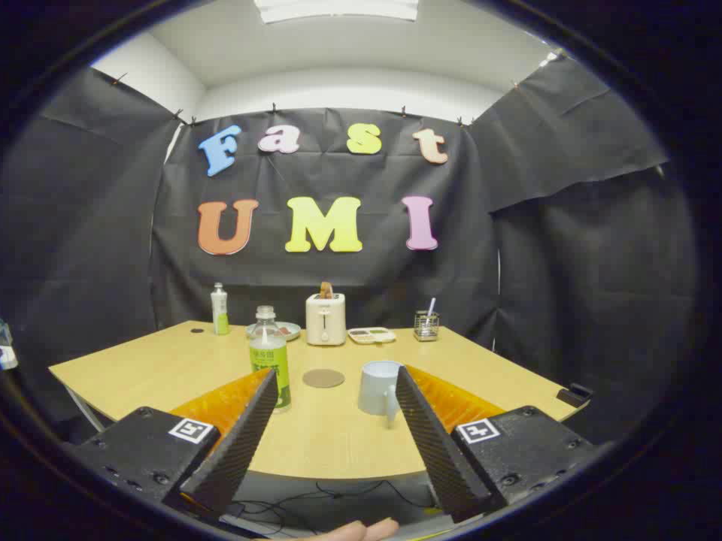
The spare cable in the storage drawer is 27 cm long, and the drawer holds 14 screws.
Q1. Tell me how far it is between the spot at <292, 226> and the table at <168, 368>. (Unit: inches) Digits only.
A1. 33.7

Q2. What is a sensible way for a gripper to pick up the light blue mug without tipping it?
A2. Grip its sides, keeping it upright

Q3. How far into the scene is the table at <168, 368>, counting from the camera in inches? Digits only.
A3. 15.8

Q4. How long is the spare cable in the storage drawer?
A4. The spare cable is 27 cm long.

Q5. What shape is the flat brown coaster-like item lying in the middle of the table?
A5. Round

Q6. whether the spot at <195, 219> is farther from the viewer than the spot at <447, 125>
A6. No.

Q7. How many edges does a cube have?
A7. Twelve edges

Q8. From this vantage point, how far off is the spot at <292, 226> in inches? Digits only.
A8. 42.1

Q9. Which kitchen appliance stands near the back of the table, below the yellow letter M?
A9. A toaster

